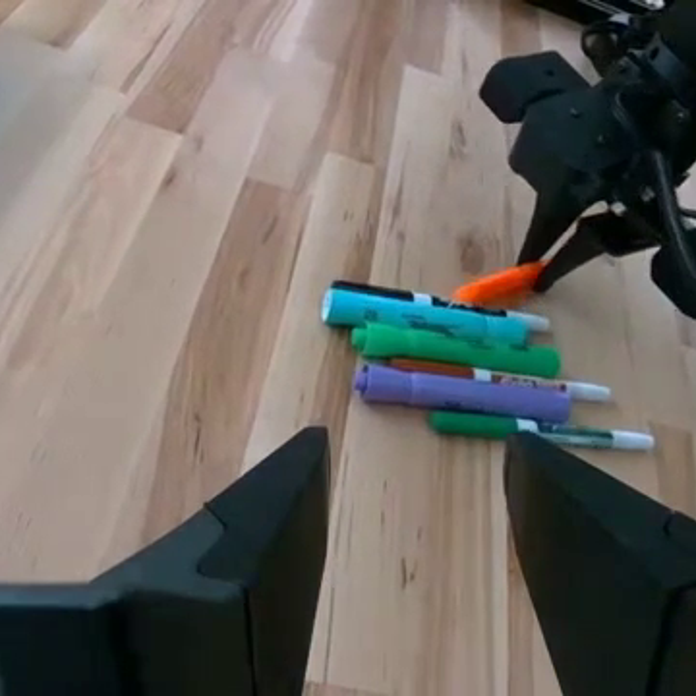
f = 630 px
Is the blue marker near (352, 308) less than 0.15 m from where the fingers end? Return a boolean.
false
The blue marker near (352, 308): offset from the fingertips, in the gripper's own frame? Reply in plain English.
Using the gripper's own axes, the move from the fingertips to the blue marker near (352, 308) is 0.021 m to the left, 0.037 m down and 0.231 m forward.
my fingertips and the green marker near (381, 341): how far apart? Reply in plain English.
The gap between the jaw tips and the green marker near (381, 341) is about 0.227 m.
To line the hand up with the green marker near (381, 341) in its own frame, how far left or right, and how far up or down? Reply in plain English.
Aligning the claw with the green marker near (381, 341) in the tool frame takes 0.005 m to the left and 0.052 m down.
